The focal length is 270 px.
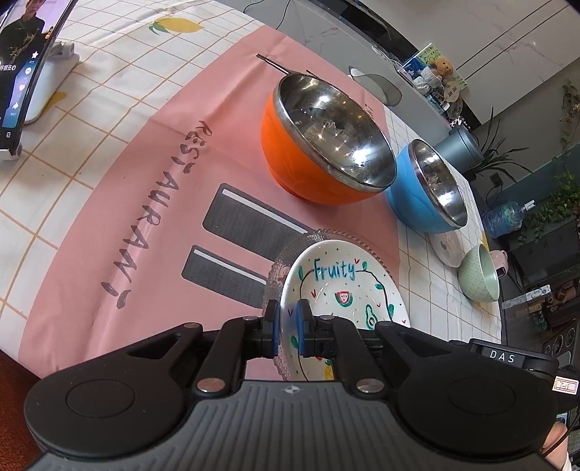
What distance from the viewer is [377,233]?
0.284 metres

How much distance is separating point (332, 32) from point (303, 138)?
1.364m

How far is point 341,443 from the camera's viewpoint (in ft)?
0.134

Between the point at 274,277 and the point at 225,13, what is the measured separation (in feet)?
1.480

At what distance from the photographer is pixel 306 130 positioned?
21.8cm

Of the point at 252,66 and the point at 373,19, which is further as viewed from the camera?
the point at 373,19

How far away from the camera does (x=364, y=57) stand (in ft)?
3.759

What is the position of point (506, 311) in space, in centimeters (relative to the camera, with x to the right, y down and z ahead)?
(180.2, 57.7, 167.0)

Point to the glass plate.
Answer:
(281, 264)

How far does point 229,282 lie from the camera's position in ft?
0.572

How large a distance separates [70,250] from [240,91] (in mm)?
228

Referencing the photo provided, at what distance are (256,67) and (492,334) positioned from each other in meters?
0.599

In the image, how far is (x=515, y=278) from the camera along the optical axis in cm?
219.6

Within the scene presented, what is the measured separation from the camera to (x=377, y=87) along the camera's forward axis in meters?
1.045

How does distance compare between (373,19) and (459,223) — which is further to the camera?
(373,19)

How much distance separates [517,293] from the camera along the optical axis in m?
2.152

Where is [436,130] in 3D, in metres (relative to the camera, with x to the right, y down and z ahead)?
(0.897, -0.687, 1.393)

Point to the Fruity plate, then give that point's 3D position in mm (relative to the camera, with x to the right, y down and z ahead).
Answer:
(344,290), at (40, 36, 197)

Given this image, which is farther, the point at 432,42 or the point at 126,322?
the point at 432,42
